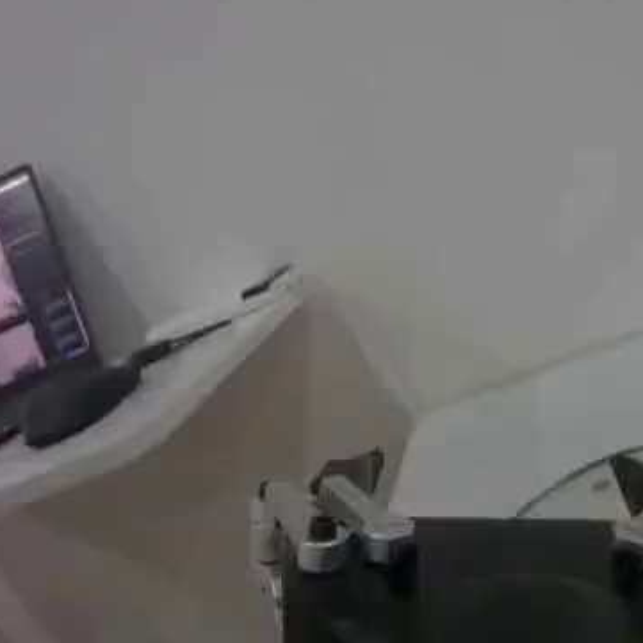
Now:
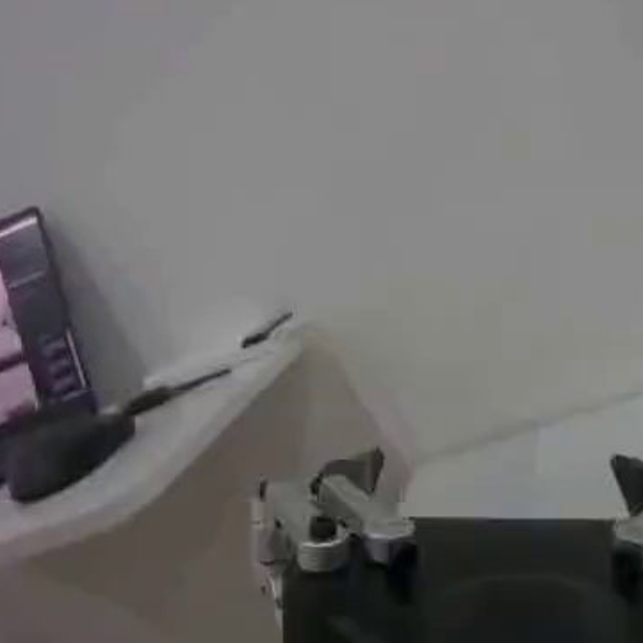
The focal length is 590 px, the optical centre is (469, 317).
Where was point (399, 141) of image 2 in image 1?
[392, 85]
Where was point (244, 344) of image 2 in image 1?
[244, 296]
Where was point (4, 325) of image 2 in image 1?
[4, 285]
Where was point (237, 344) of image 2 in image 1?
[236, 296]
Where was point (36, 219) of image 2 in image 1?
[29, 178]
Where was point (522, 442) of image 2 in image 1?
[524, 387]
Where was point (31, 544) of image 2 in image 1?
[46, 483]
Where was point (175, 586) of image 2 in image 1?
[189, 539]
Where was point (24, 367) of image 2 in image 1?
[27, 327]
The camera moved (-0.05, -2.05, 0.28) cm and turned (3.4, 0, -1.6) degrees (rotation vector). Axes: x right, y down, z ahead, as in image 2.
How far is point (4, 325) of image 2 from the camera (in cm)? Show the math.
Same point in image 1: (4, 285)
Lens distortion: small
Without the rotation = (4, 285) rotated by (-3.4, 0, 1.6) degrees = (6, 307)
Shift in y = 307 − 325 = -18 px
Pixels from centre = 307 − 317 = -10 px
Depth = (focal length × move down − pixels from centre × move ahead) ÷ shift = (590 × (-2.05) − (-10) × 0.28) ÷ (-18) = (-1209.5 − (-2.8)) ÷ (-18) = -1206.7 ÷ (-18) = 67.0 cm
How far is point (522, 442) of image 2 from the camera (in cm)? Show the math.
Same point in image 1: (524, 387)
Lens distortion: small
Without the rotation = (524, 387) rotated by (-3.4, 0, 1.6) degrees = (522, 424)
Shift in y = 424 − 442 = -18 px
Pixels from centre = 424 − 317 = 107 px
Depth = (focal length × move down − pixels from centre × move ahead) ÷ shift = (590 × (-2.05) − 107 × 0.28) ÷ (-18) = (-1209.5 − 29.96) ÷ (-18) = -1239.46 ÷ (-18) = 68.9 cm
